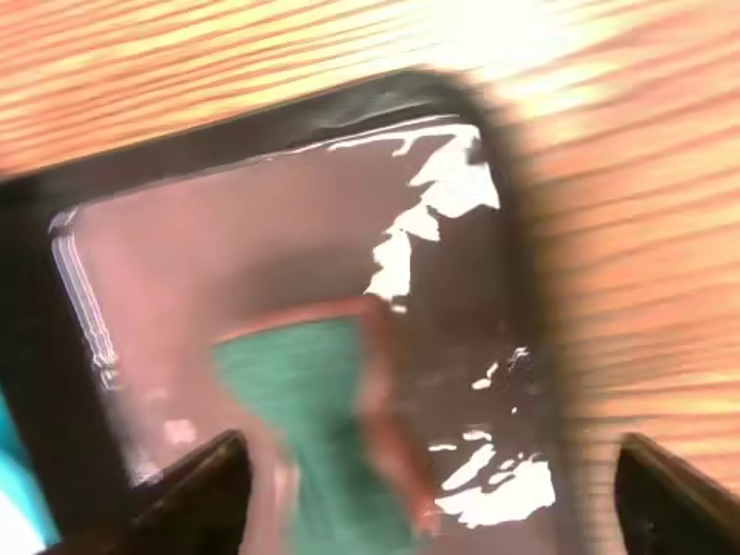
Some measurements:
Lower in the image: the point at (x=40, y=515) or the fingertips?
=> the point at (x=40, y=515)
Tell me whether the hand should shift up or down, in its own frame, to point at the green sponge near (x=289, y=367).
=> down
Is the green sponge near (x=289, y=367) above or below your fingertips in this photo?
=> above
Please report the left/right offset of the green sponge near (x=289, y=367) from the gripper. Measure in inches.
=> 2.2 in left
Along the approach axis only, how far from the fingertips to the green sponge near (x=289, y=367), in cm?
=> 9.0 cm
